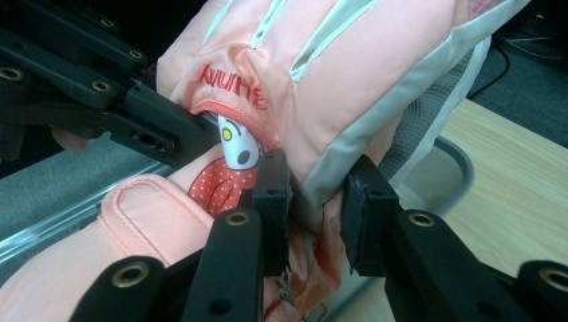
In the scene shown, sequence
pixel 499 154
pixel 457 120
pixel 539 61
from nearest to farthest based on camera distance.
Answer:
pixel 499 154 < pixel 457 120 < pixel 539 61

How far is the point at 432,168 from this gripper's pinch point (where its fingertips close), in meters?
0.225

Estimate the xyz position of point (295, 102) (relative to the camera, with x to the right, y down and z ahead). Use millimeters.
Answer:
(4, -18, 90)

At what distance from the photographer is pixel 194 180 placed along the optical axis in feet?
0.311

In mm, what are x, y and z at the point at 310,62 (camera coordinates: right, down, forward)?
(8, -30, 88)

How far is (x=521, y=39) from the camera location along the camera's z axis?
151.4 cm

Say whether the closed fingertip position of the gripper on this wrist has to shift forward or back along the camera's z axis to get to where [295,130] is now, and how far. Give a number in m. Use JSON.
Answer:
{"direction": "back", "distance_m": 0.020}

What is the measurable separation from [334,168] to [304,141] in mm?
12

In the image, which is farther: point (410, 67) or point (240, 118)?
point (240, 118)

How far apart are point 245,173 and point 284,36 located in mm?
46

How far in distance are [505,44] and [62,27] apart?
1962 mm

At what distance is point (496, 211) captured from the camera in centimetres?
31.0

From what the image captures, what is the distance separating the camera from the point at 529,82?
131.8 centimetres

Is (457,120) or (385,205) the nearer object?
(385,205)

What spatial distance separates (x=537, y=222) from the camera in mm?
298

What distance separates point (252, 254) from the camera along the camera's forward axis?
5.8 cm

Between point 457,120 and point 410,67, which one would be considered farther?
point 457,120

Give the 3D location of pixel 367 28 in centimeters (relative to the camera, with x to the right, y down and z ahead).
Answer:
(2.3, -3.6, 7.8)

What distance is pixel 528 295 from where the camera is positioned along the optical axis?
5.3cm

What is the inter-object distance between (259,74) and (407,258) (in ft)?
0.227

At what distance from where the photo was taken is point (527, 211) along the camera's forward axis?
0.307m

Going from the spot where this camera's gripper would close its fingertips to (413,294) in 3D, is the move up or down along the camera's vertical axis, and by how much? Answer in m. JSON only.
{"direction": "down", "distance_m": 0.020}

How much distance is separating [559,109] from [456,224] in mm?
1350

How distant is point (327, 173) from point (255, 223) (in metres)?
0.032

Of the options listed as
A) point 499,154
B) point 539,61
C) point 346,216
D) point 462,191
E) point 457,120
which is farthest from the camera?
point 539,61

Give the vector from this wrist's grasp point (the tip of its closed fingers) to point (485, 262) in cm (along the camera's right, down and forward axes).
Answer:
(18.7, 8.9, 16.6)

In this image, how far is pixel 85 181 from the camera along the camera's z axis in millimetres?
1231
